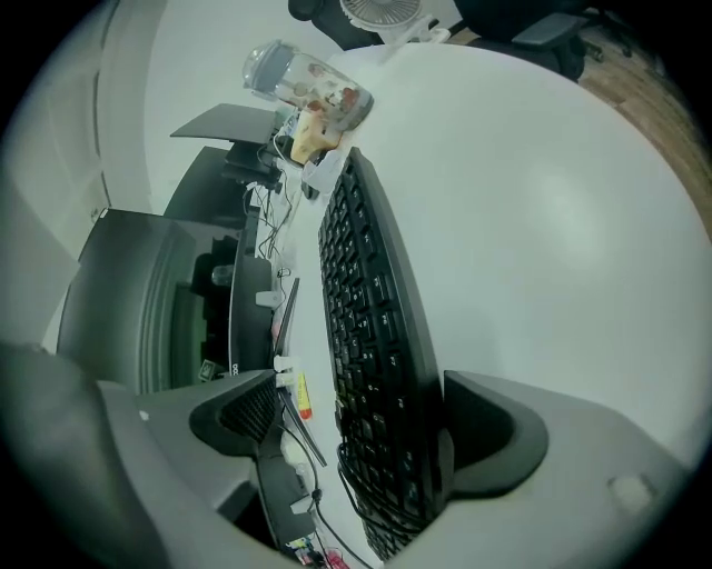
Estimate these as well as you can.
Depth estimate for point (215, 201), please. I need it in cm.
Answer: Close to 56.2 centimetres.
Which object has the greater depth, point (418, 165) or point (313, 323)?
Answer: Point (313, 323), it's more distant.
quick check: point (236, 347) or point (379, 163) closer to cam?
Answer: Point (379, 163) is nearer.
